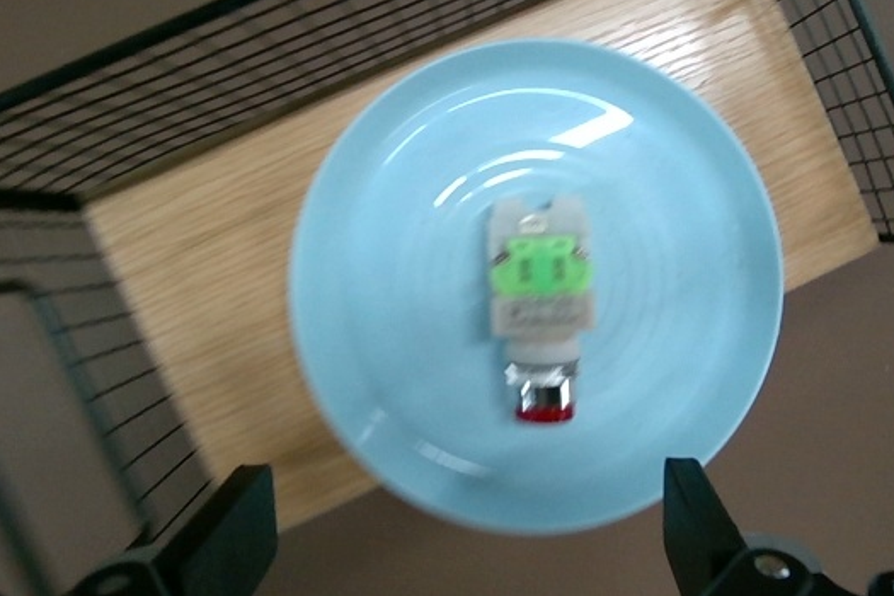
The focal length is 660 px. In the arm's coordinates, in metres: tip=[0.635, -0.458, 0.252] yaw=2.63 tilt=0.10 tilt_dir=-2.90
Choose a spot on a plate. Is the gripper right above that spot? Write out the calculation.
Plate: at (392, 305)
Spot straight below the gripper: (472, 378)
Gap right in the image ≈ -0.032 m
Gap up in the image ≈ 0.030 m
Image right, in the arm's axes = (cos(yaw), sin(yaw)) = (cos(2.63), sin(2.63)) = (-0.872, 0.490)
Image up, in the arm's axes = (-sin(yaw), cos(yaw)) = (-0.490, -0.872)
Move = gap right × image right + gap up × image up = -0.032 × (-0.872, 0.490) + 0.030 × (-0.490, -0.872) = (0.013, -0.042) m
Target = tip + move = (0.635, -0.458) + (0.013, -0.042) = (0.648, -0.500) m
Distance to move = √(0.013² + (-0.042)²) = 0.044 m
Lined up (within 0.02 m)? 0.044 ≥ 0.02, so no
